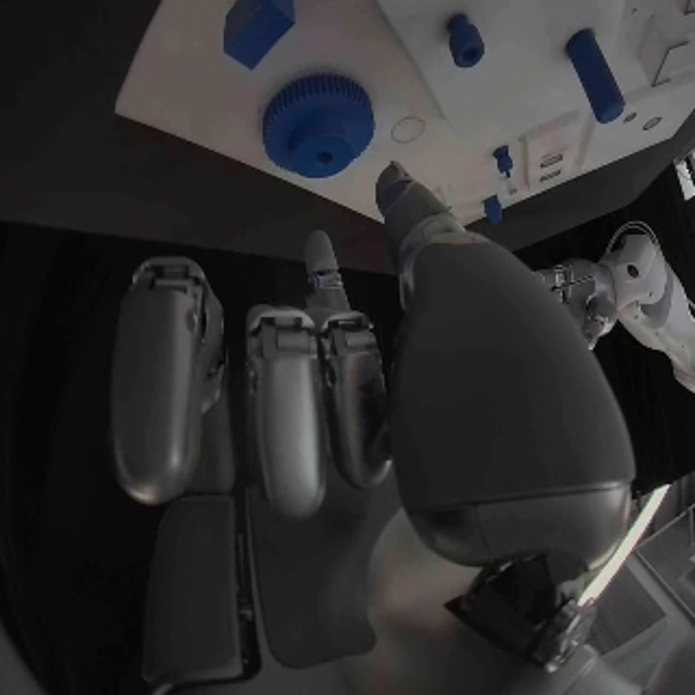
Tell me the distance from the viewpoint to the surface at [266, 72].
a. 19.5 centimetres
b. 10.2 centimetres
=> b
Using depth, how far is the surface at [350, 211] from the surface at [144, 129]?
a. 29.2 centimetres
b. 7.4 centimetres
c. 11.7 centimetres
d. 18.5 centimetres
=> d
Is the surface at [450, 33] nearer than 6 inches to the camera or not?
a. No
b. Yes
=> b
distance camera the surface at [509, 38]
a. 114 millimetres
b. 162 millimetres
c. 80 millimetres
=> c
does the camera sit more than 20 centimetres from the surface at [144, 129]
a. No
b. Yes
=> a
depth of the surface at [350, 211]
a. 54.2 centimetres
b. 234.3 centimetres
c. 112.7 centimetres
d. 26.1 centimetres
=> d
